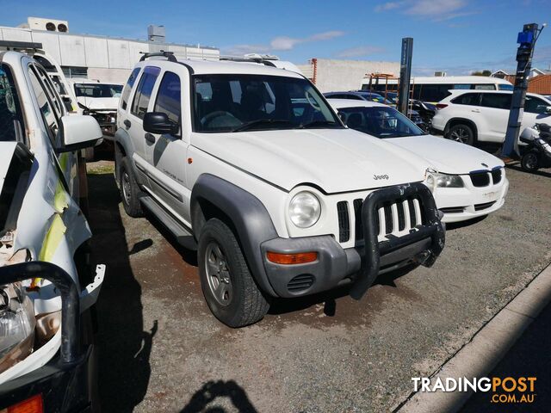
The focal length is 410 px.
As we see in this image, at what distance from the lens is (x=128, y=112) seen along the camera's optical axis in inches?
204

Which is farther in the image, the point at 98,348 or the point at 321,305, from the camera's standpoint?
the point at 321,305

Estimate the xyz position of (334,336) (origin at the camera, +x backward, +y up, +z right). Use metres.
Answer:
(-3.11, -0.98, 0.44)

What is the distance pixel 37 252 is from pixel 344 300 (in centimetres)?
257

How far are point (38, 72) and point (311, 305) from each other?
11.0 feet

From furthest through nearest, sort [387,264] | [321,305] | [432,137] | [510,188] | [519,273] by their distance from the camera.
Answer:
1. [510,188]
2. [432,137]
3. [519,273]
4. [321,305]
5. [387,264]

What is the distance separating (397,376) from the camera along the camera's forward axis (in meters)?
2.73

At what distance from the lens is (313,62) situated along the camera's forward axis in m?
25.6

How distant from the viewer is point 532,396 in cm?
261

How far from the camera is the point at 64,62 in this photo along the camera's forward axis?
28734 millimetres

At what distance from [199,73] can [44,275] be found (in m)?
2.87

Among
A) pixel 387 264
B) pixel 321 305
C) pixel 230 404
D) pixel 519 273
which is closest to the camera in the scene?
pixel 230 404

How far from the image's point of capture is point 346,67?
34.2 m

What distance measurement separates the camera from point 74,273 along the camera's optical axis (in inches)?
70.2

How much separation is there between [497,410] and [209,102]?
317 cm

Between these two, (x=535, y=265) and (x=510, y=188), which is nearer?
(x=535, y=265)

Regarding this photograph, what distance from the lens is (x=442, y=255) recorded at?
4738 millimetres

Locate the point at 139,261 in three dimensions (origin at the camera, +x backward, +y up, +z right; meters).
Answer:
(-4.25, -0.57, -1.39)

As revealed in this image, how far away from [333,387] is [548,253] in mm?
3726

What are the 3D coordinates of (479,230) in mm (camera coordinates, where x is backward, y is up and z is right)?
(-5645, -323, 2778)

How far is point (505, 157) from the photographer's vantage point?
34.5 ft

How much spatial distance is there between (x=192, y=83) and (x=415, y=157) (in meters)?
2.18

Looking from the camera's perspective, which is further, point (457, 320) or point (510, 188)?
point (510, 188)
